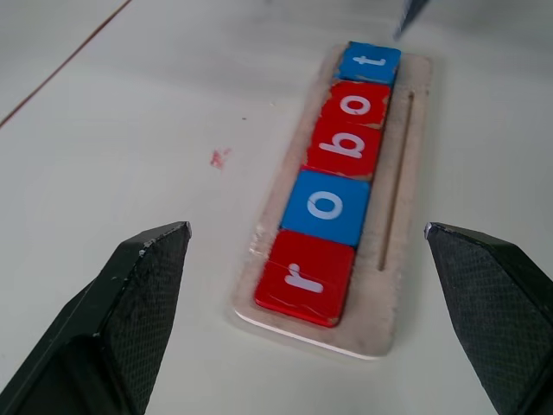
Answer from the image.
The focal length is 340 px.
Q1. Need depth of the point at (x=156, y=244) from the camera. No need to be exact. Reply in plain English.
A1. 0.08 m, roughly.

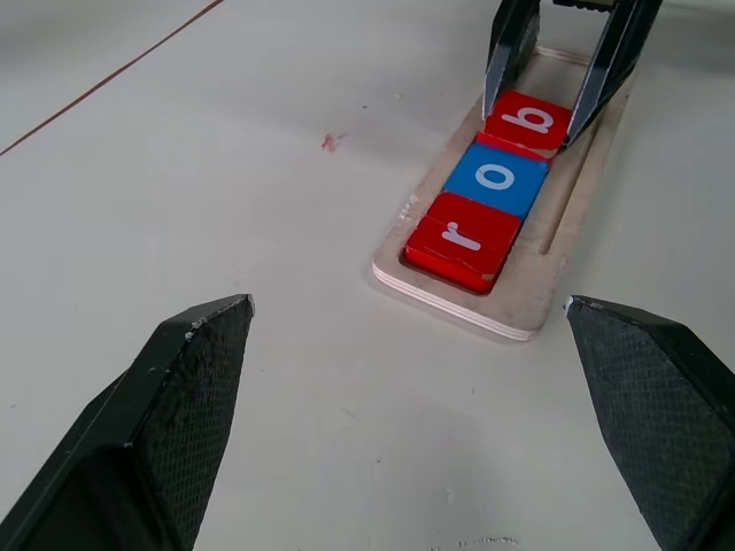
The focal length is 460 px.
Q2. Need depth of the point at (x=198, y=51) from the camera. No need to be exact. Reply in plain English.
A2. 0.23 m, roughly.

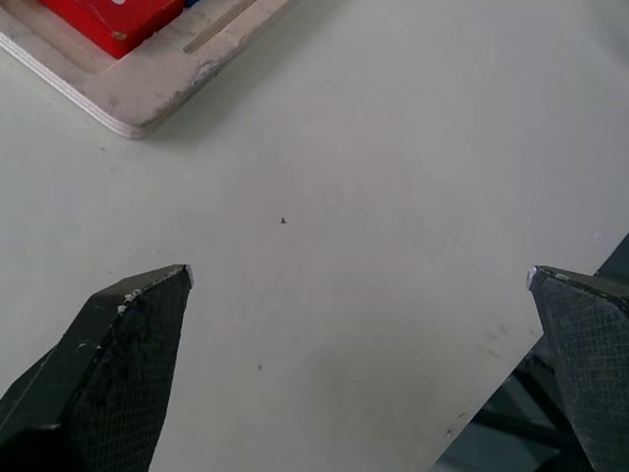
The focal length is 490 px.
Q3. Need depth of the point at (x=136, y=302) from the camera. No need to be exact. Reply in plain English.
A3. 0.07 m, roughly.

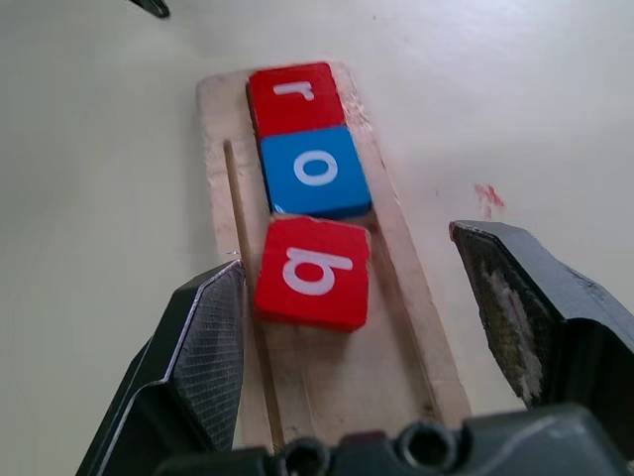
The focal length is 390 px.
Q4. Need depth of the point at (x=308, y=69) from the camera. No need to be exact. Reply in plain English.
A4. 0.15 m, roughly.

